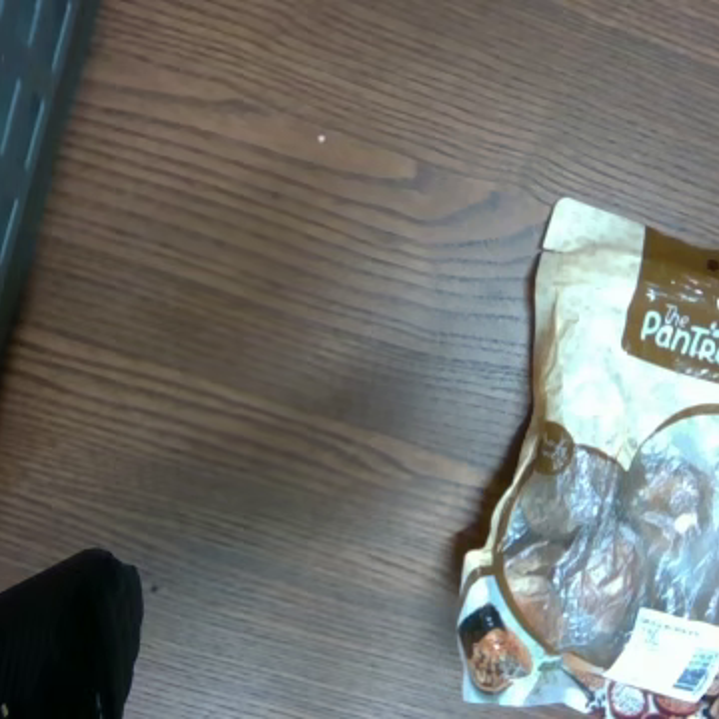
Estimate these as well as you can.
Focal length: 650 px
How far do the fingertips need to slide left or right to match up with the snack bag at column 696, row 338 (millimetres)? Right: 116mm
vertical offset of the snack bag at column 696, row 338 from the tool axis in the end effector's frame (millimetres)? Down: 46mm
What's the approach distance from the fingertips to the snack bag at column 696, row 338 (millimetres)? 193mm
